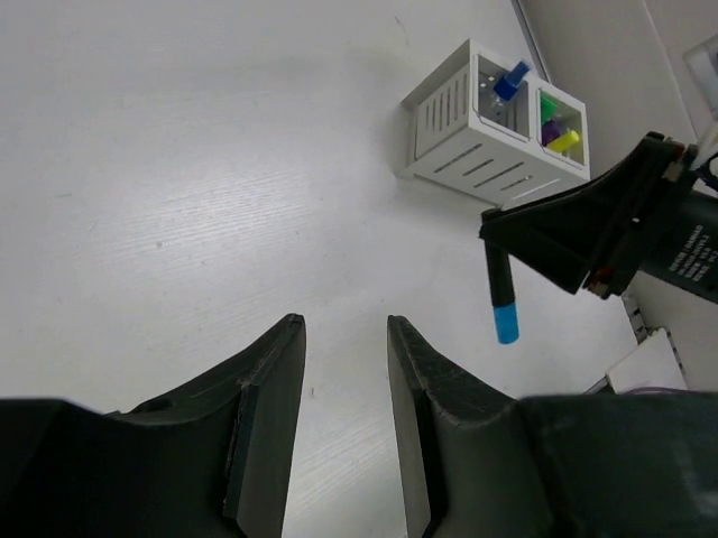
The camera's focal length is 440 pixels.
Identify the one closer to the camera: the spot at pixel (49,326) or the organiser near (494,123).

The spot at pixel (49,326), I think.

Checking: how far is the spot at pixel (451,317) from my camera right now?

Close to 53.8 centimetres.

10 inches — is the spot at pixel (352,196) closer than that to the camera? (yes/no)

no

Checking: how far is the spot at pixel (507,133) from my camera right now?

45.2 centimetres from the camera.

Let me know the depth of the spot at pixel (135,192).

I'd say 39.1 centimetres.

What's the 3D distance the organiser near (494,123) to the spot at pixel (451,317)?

Straight line: 22.8 centimetres.

